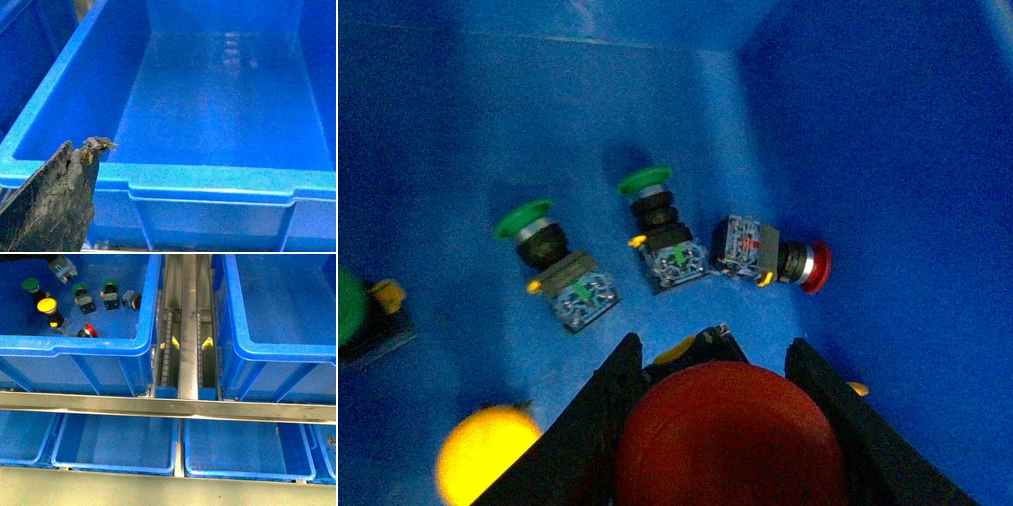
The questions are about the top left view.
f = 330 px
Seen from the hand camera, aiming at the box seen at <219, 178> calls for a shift down.
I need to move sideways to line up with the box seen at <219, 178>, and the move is 0.2 cm to the left.
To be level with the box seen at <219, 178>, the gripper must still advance 9.7 cm.
